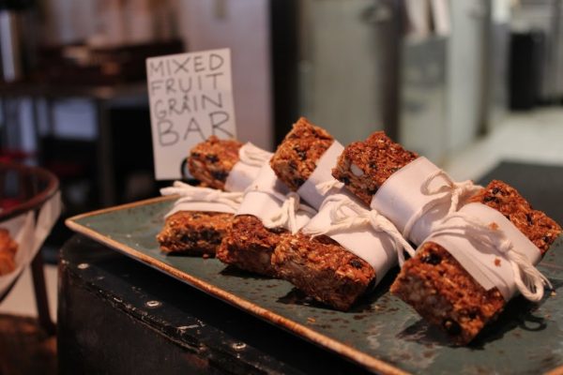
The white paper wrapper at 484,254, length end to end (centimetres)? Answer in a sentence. At full length, the white paper wrapper at 484,254 measures close to 6 centimetres.
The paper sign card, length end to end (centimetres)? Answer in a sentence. At full length, the paper sign card measures close to 12 centimetres.
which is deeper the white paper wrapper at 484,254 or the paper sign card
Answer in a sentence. Of the white paper wrapper at 484,254 and the paper sign card, the one with the larger depth is the paper sign card.
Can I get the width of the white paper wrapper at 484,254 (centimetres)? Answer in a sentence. The breadth of the white paper wrapper at 484,254 is about 4 centimetres.
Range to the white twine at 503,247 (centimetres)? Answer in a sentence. The range from the camera to the white twine at 503,247 is 65 centimetres.
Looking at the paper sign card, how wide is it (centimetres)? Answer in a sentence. The paper sign card has a width of 8 centimetres.
